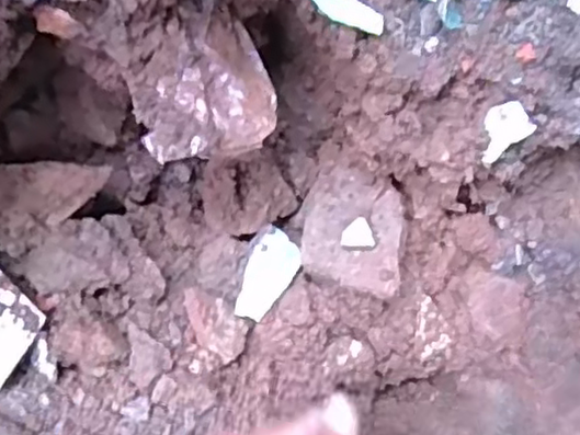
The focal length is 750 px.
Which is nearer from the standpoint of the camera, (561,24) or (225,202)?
(561,24)

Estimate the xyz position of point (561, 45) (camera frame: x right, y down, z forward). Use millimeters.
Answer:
(147, -93, 399)

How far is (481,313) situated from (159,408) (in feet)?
0.67

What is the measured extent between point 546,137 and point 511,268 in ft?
0.29

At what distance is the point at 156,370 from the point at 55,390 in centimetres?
5.6

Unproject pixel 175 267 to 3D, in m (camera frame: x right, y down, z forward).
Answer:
(-0.069, 0.031, 0.470)

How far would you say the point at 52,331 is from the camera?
16.96 inches

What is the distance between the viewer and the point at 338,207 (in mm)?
476

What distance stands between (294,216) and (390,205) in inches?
2.72

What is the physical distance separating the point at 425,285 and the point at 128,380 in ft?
0.62

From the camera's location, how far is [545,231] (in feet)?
1.53

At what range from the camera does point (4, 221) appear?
42.7cm

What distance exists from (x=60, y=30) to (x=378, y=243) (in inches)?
8.33

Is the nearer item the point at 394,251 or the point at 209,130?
the point at 209,130

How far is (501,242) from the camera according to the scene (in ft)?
1.54

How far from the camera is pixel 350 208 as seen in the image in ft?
1.55

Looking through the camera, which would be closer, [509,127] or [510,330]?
[509,127]

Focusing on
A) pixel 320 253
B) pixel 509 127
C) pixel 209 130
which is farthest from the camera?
pixel 320 253

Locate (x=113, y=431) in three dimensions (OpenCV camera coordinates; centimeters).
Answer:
(-10.1, 12.3, 44.1)

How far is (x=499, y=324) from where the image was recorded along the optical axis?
1.514 ft

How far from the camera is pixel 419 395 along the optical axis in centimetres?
51.6

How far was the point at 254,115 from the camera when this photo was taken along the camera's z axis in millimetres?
380

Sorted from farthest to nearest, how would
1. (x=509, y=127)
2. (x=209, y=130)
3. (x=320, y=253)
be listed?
(x=320, y=253) > (x=509, y=127) > (x=209, y=130)
